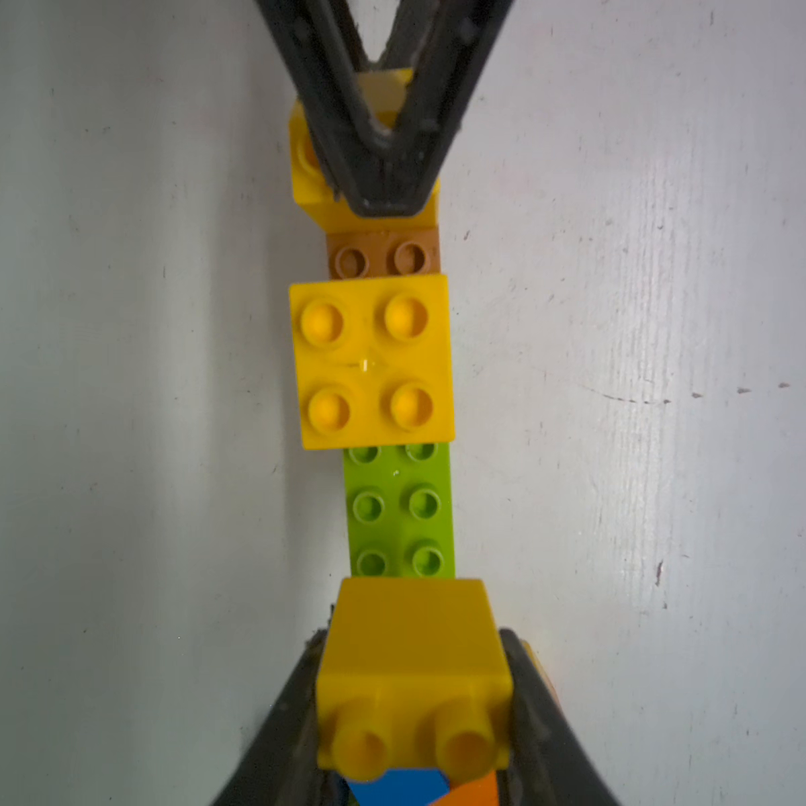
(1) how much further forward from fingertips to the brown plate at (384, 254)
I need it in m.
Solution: Roughly 0.049 m.
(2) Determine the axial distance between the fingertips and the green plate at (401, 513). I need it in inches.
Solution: 1.1 in forward.
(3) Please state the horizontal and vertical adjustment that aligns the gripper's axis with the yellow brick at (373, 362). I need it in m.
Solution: 0.009 m left, 0.050 m up.
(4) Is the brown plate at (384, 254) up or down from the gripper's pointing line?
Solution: Up.
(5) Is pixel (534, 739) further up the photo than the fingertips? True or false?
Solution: False.
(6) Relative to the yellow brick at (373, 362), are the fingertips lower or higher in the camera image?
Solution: Lower.
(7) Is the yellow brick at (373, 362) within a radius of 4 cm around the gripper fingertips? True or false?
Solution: false
